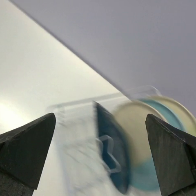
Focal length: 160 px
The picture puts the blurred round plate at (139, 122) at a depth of 37cm.
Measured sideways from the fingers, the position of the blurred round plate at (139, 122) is 8cm to the right.
